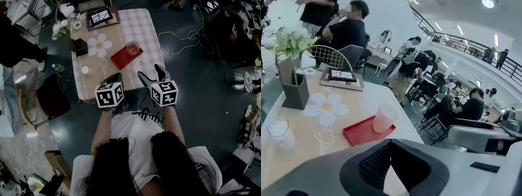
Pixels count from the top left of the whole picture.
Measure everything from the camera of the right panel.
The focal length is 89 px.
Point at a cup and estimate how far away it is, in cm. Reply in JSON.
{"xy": [384, 118], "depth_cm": 29.5}
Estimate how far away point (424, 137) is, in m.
1.443
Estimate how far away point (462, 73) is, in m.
3.604
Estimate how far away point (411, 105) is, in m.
2.169
